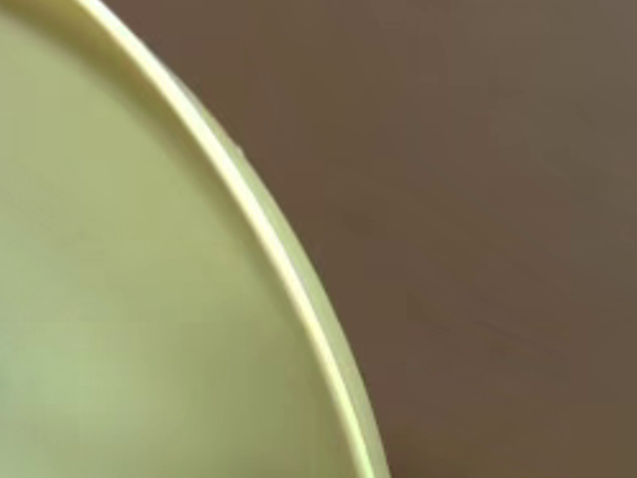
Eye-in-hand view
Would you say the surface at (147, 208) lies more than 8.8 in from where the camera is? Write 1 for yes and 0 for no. 0
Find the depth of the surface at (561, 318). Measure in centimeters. 44.5 cm
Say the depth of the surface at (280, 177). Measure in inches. 19.4 in
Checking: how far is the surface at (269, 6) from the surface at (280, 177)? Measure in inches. 3.8 in
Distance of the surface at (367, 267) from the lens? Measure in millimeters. 488 mm
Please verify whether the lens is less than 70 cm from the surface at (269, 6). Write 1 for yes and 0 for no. 1
